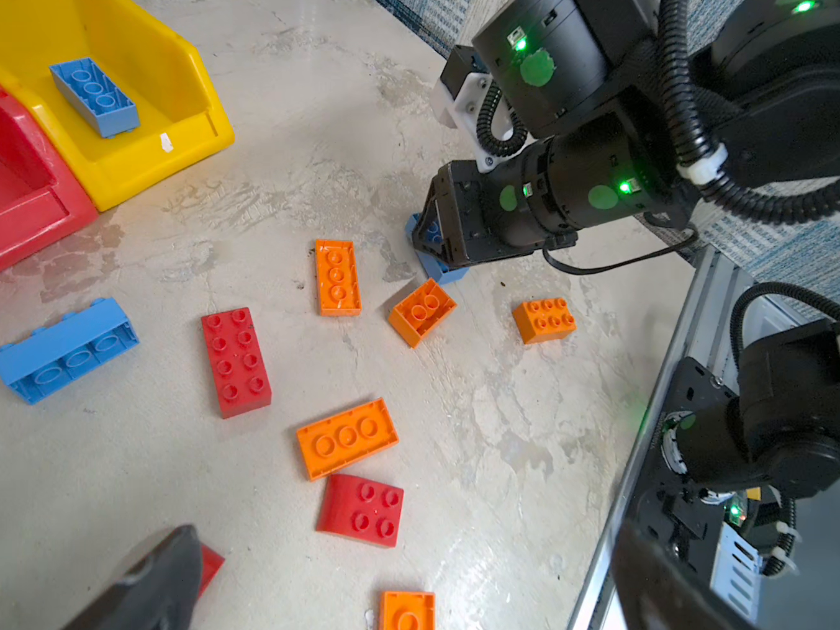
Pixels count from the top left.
Prompt: In a left-right mirrored copy of the photo, which side of the blue brick @ 38,365 is the orange brick @ 352,435 on, left or right?
Response: Left

Prompt: Suppose the orange brick @ 352,435 is to be moved into the blue brick @ 38,365's column of the photo. Is the needed shift toward the right?
Response: No

